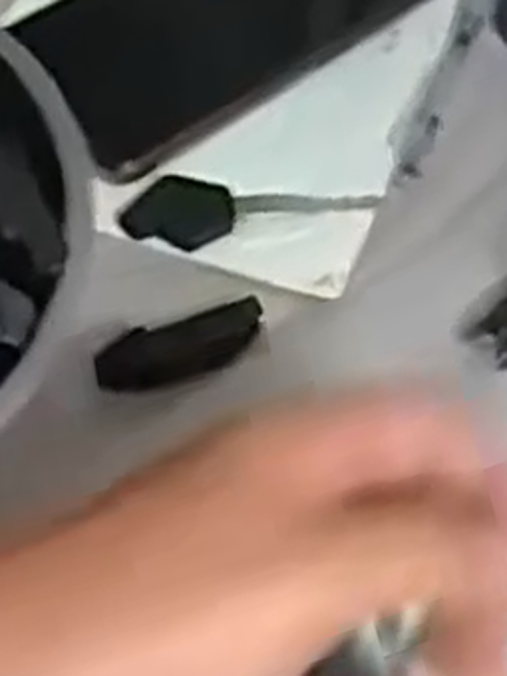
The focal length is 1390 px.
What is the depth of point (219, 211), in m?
0.444
